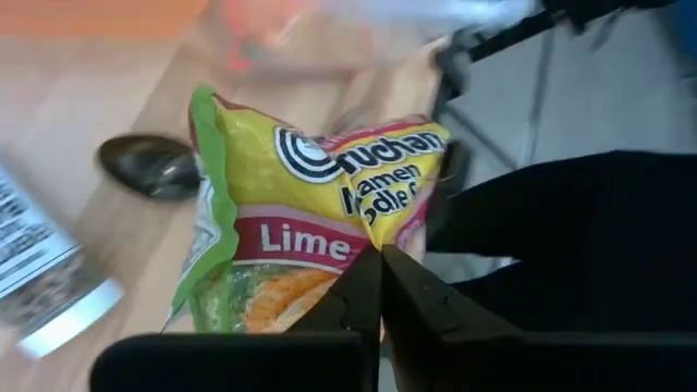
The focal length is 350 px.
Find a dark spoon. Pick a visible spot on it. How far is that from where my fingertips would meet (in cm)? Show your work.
Where the fingertips would meet: pixel (383, 261), depth ≈ 11.0 cm
Dark spoon: pixel (150, 169), depth ≈ 22.4 cm
Ahead = object depth - fingertip depth = 22.4 - 11.0 = 11.4 cm
Right of the fingertips ≈ -13.8 cm
Down from the fingertips ≈ -3.8 cm
Straight-line distance = sqrt(ahead^2 + right^2 + down^2) = sqrt(11.4^2 + (-13.8)^2 + (-3.8)^2) = 18.3 cm
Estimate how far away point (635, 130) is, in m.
2.887
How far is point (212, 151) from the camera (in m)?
0.100
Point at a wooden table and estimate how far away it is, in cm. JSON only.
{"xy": [98, 98], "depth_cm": 21.6}
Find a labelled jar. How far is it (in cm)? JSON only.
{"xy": [39, 277], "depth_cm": 16.3}
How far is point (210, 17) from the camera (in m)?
0.260
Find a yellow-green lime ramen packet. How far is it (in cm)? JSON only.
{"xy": [310, 212], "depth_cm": 10.4}
